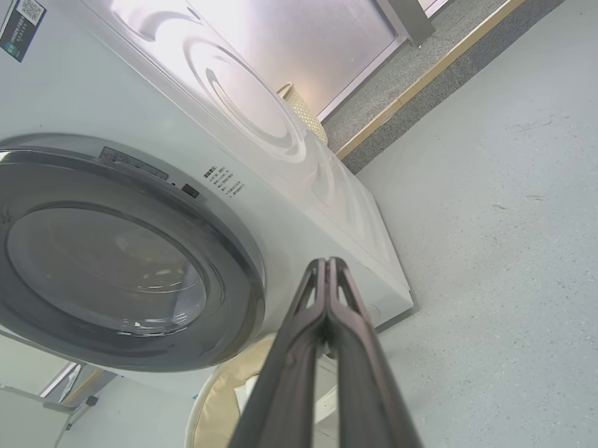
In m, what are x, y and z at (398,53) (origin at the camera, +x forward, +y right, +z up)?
(1.163, 0.391, 0.672)

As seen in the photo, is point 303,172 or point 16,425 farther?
point 16,425

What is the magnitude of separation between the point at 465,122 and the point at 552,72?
0.240 metres

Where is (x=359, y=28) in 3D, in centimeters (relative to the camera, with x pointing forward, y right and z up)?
(115.7, 23.1, 75.9)

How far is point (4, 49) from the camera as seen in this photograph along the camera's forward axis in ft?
1.094

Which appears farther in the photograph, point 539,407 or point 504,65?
point 504,65

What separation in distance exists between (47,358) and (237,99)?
267.5 cm

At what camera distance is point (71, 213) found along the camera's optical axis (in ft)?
1.559

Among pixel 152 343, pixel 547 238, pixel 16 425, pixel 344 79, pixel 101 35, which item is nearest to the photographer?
pixel 101 35

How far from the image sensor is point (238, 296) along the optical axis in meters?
0.491

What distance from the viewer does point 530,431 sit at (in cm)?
37.4

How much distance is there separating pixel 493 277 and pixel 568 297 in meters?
0.124

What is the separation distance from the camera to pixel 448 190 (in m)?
0.760

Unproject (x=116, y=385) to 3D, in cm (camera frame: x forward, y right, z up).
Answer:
(176.1, -101.3, -89.8)

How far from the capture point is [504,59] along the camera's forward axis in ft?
2.951

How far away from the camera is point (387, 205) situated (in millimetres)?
915

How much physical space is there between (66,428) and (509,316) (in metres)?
2.525

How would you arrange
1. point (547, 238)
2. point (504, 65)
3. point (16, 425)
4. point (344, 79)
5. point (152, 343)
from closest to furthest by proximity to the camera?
point (547, 238) → point (152, 343) → point (504, 65) → point (344, 79) → point (16, 425)

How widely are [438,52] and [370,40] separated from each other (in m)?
0.309

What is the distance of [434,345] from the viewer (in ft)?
1.811

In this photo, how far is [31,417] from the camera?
182.2 cm

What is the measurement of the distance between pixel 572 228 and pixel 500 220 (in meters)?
0.130

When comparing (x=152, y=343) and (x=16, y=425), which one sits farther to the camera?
(x=16, y=425)
